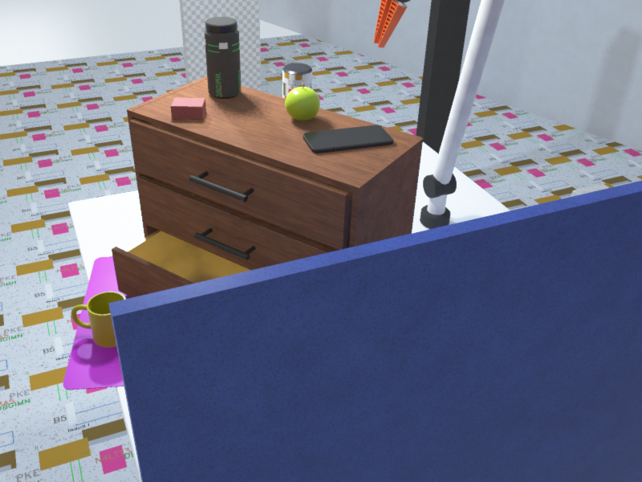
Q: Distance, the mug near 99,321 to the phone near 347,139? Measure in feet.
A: 1.8 feet
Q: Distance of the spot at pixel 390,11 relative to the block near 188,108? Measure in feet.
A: 2.2 feet
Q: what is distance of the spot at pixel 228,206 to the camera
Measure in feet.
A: 4.0 feet
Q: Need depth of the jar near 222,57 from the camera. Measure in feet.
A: 4.2 feet
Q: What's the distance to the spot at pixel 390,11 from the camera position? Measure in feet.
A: 5.5 feet
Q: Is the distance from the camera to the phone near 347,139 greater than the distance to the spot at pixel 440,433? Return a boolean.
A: true
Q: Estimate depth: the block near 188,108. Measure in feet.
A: 4.1 feet
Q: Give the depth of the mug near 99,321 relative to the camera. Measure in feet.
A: 4.1 feet
